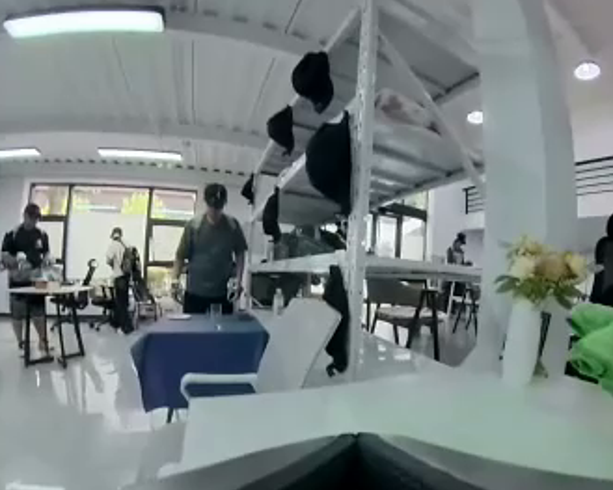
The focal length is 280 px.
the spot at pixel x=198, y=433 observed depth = 0.312 metres
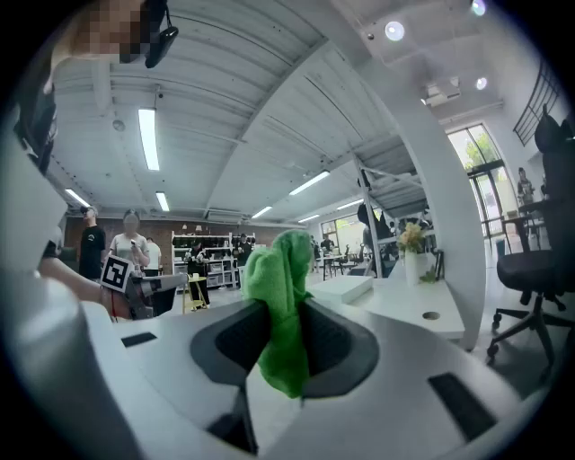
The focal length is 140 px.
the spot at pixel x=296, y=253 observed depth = 0.114 metres
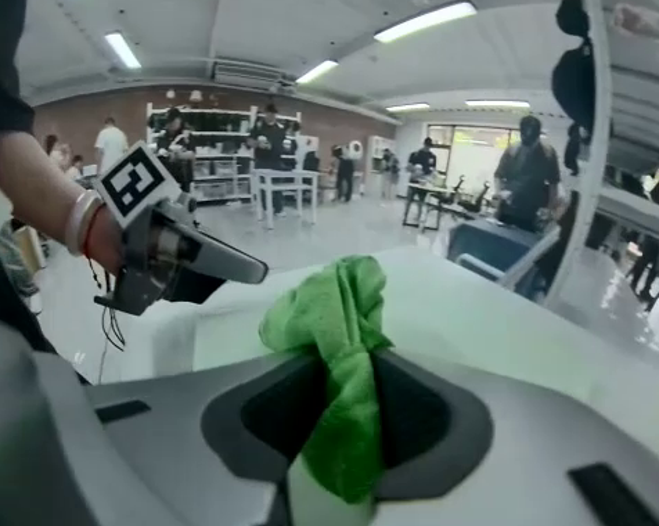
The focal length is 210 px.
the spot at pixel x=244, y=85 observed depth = 3.244 metres
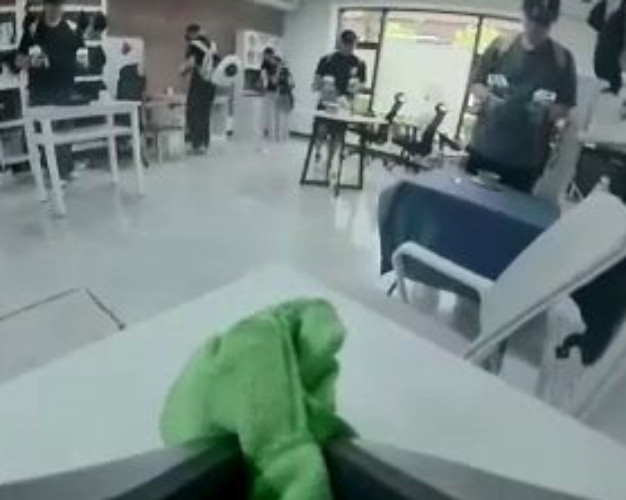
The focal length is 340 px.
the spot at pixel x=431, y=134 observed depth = 4.624 metres
